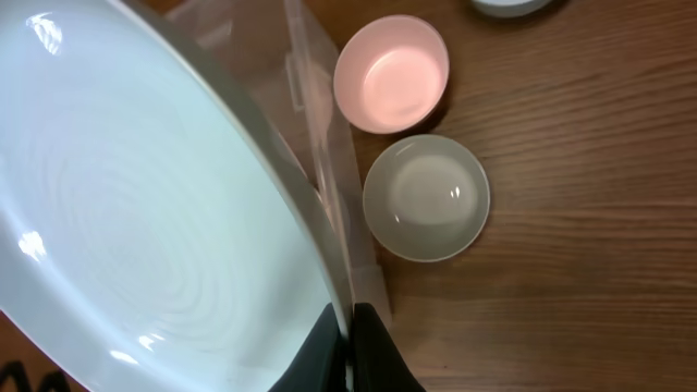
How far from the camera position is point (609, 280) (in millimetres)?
308

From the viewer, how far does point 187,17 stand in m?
0.359

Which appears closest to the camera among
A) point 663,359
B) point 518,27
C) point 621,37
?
point 663,359

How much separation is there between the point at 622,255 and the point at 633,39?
19.1 centimetres

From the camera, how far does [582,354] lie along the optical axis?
313 millimetres

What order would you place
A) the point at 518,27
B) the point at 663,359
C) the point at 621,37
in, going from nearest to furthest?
the point at 663,359 → the point at 621,37 → the point at 518,27

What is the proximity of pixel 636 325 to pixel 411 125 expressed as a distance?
10.54 inches

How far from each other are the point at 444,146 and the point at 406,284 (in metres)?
0.154

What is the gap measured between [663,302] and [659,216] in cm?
7.2

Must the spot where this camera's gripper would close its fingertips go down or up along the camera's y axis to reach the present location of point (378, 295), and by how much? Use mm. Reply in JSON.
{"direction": "down", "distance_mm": 72}

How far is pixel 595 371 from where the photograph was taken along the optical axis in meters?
0.308

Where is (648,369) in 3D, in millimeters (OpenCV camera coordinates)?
(254, 147, 294)

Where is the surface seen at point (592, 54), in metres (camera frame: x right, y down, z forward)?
(0.228, -0.129, 0.323)

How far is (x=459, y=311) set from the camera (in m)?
0.358

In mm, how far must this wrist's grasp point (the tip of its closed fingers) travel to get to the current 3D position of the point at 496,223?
295

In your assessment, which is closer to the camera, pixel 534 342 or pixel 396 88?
pixel 534 342

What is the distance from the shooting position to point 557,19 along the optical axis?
1.103 feet

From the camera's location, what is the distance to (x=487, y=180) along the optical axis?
352mm

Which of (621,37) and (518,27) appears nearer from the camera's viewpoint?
(621,37)

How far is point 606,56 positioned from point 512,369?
30.4cm

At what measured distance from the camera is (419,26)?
1.186 feet

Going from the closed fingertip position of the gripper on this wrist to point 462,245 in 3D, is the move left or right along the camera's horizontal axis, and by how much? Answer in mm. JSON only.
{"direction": "right", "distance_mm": 117}

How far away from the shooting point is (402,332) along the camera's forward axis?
0.381 metres

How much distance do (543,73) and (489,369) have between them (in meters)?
0.293

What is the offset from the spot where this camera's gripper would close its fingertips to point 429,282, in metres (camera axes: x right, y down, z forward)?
(0.089, 0.058, 0.278)

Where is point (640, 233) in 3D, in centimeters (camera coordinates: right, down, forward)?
(25.4, 3.3, 30.1)
